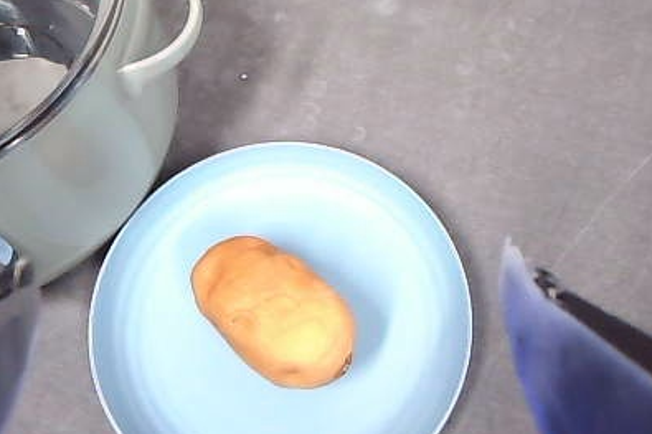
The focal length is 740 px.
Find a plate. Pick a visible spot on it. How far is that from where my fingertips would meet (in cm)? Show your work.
Where the fingertips would meet: pixel (273, 281), depth ≈ 13.4 cm
Plate: pixel (393, 241), depth ≈ 41.8 cm
Forward = object depth − fingertip depth = 41.8 − 13.4 = 28.4 cm
Right of the fingertips ≈ 6.7 cm
Down from the fingertips ≈ 3.3 cm
Straight-line distance = √(forward² + right² + down²) = √(28.4² + 6.7² + 3.3²) = 29.4 cm
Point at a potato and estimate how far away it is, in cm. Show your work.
Position in the image: (273, 311)
Edges: (210, 246), (341, 376)
Size in the image = √((341 − 210)² + (376 − 246)²) = 185 px
Real size ≈ 9.1 cm
Distance = focal length × real size / size in the image = 740 × 9.1 / 185 = 36.4 cm
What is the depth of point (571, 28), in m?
0.491
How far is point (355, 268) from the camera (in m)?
0.417
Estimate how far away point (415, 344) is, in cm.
39.2
